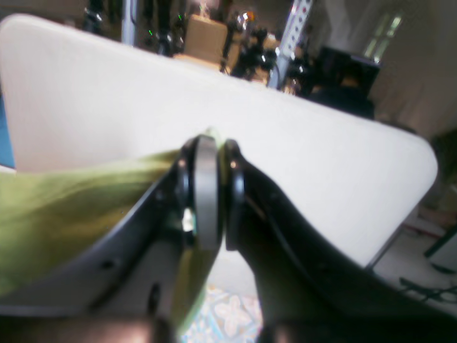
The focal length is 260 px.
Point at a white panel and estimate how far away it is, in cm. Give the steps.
Position in the image: (148, 105)
Edges: (1, 85), (414, 207)
Apparent span = sqrt((414 - 1)**2 + (207 - 85)**2) = 431 px
Actual span ~ 70.9 cm
Depth = focal length * actual span / apparent span = 260 * 70.9 / 431 = 42.8 cm
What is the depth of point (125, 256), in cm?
6.0
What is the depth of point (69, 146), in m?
0.476
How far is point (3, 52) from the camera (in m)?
0.396
